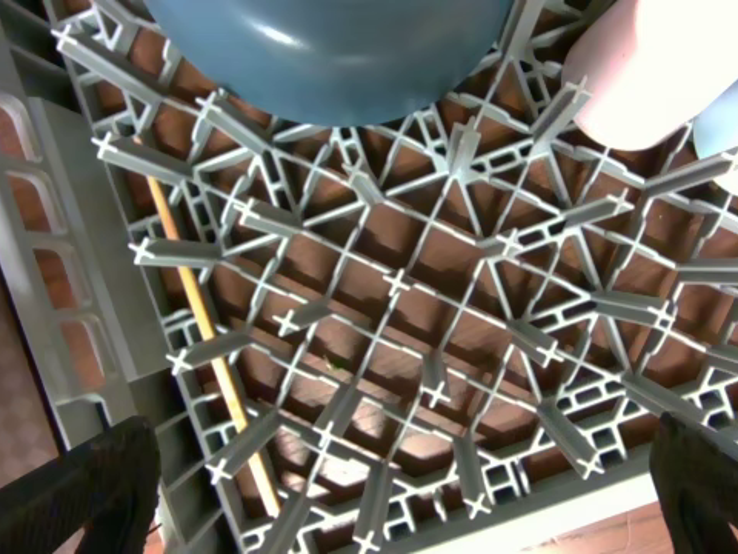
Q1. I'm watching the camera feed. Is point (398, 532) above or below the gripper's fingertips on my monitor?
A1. Below.

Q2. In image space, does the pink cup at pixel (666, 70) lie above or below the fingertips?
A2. Above.

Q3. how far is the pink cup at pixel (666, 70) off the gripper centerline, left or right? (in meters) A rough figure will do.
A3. 0.11m to the right.

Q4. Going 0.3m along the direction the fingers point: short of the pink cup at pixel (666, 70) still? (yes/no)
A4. No.

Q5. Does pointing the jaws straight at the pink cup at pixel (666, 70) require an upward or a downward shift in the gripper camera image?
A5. Up.

